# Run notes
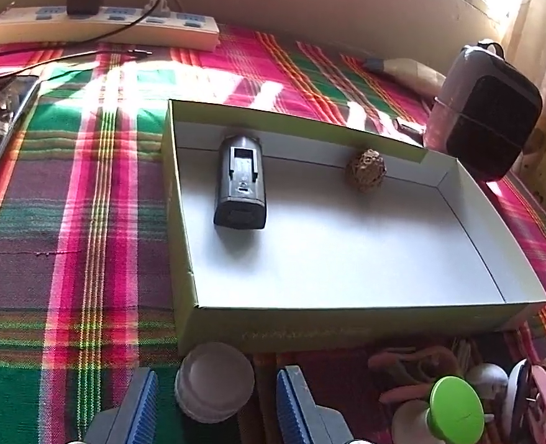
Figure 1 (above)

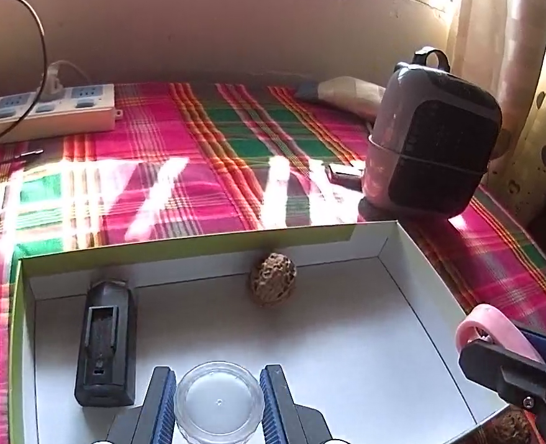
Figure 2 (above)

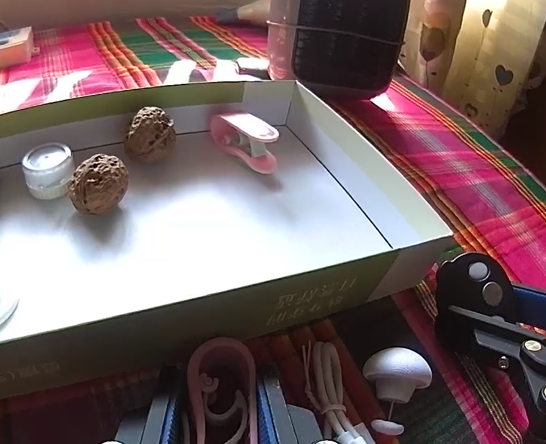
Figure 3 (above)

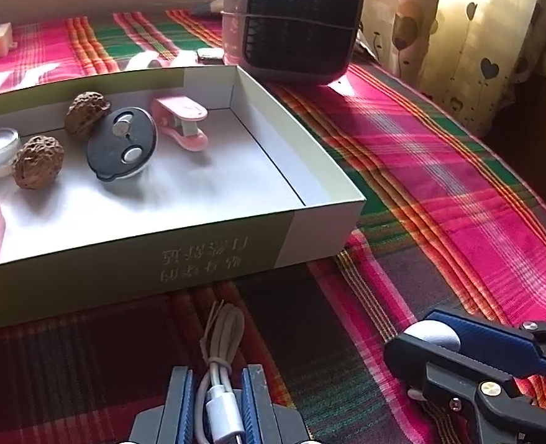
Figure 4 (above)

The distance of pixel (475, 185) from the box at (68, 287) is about 0.30 m.
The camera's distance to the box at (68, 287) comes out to 0.12 m.
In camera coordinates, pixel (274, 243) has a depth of 0.15 m.
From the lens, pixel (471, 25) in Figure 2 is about 0.47 m away.
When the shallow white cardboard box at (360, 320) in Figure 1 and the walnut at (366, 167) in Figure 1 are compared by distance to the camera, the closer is the shallow white cardboard box.
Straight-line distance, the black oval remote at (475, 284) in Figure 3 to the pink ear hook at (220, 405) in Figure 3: 0.12 m.
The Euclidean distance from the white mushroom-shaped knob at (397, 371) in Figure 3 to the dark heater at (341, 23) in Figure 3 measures 0.26 m.
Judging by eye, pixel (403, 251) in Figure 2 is 0.26 m from the camera.
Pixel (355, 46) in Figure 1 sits 0.60 m from the camera.
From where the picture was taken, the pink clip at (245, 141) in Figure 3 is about 0.21 m away.
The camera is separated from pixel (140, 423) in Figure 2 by 0.08 m.
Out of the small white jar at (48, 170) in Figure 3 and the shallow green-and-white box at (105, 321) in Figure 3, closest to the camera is the shallow green-and-white box.
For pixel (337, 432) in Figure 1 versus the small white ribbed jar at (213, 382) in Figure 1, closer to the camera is pixel (337, 432) in Figure 1.
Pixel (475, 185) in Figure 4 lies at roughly 0.29 m from the camera.
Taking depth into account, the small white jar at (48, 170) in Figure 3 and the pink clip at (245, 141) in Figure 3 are 0.10 m apart.
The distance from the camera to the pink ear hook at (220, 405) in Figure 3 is 0.11 m.
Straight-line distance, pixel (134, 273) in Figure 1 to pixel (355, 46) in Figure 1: 0.58 m.
